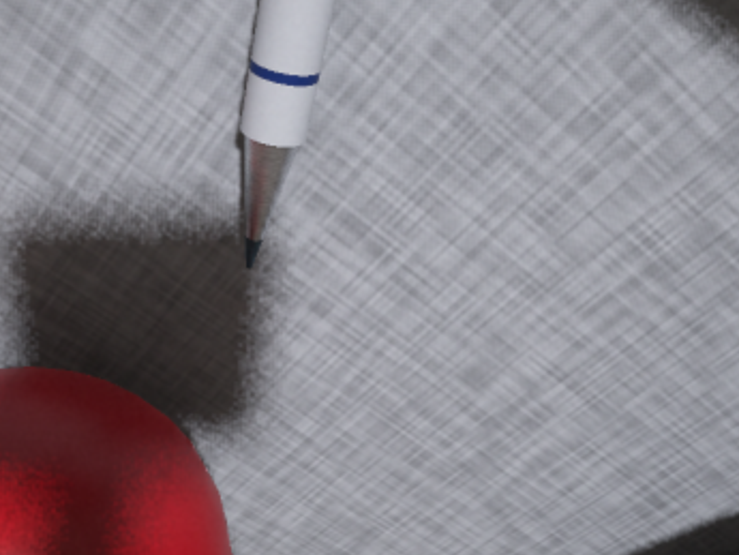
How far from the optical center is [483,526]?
0.184 metres

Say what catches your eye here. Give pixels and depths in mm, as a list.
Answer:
- pen (296,5): 112 mm

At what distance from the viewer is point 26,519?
10.4 centimetres

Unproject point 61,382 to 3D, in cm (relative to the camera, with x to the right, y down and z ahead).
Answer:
(-5.3, 1.8, 12.7)

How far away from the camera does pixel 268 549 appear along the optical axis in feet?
0.613

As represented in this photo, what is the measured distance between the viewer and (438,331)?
155mm

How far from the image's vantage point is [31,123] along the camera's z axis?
129mm

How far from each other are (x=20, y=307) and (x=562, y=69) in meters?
0.108

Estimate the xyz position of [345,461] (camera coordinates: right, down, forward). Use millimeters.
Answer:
(-6, 42, 172)

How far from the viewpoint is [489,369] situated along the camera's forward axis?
160 mm

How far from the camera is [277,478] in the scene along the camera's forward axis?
0.572 feet

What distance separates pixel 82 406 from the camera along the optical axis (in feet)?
0.403
